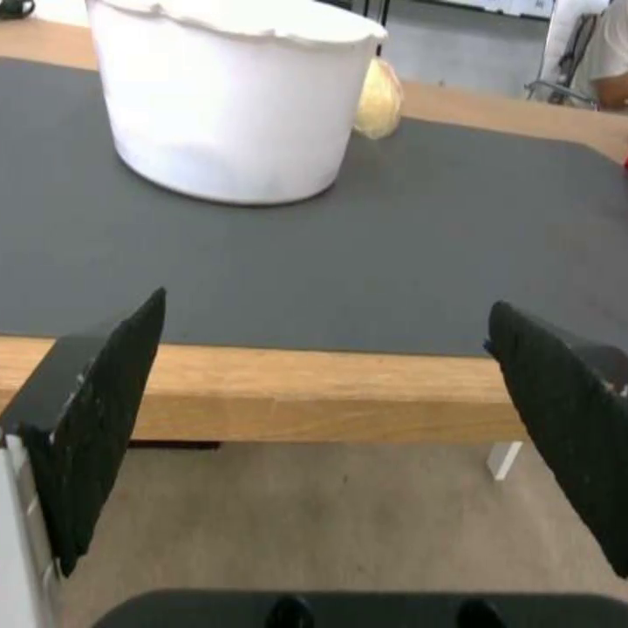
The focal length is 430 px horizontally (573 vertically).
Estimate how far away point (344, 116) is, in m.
0.316
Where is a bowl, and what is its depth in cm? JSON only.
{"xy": [232, 95], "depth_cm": 26.3}
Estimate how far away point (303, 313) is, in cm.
23.6
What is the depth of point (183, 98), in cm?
26.5
